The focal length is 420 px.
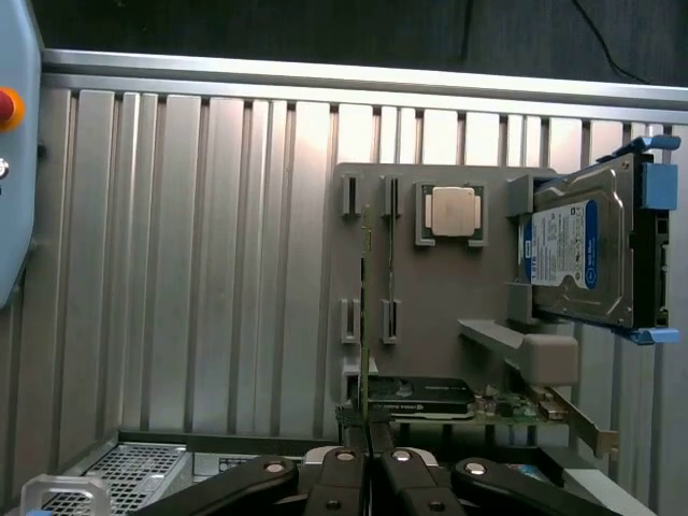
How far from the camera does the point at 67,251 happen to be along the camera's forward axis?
1.259ft

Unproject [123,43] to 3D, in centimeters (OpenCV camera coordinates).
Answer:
(-64.6, -64.4, 122.8)

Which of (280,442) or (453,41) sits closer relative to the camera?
(280,442)

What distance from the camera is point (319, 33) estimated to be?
4.114 feet

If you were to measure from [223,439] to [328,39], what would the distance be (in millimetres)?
1209

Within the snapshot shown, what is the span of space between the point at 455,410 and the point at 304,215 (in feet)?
0.68

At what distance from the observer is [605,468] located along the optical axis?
39.6 centimetres

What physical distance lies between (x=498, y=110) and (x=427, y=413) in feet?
0.93

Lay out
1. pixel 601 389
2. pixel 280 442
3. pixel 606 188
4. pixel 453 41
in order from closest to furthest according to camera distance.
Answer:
pixel 606 188 → pixel 280 442 → pixel 601 389 → pixel 453 41

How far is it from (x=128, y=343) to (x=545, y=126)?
44.0 centimetres

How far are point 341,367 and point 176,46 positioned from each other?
4.017ft

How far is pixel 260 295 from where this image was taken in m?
0.39

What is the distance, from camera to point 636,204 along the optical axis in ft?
0.79

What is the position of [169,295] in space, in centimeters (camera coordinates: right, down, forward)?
(-15.8, 2.9, 38.5)

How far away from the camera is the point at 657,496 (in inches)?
15.64

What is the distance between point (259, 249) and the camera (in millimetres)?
389

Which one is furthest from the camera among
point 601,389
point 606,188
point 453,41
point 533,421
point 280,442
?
point 453,41

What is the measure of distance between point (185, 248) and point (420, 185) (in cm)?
22.0

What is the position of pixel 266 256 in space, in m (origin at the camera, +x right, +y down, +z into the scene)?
(-0.070, -0.006, 0.387)

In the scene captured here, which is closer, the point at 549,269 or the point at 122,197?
the point at 549,269

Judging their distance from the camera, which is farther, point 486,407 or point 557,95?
point 557,95

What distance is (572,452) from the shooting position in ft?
1.22

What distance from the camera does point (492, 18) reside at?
1.28m
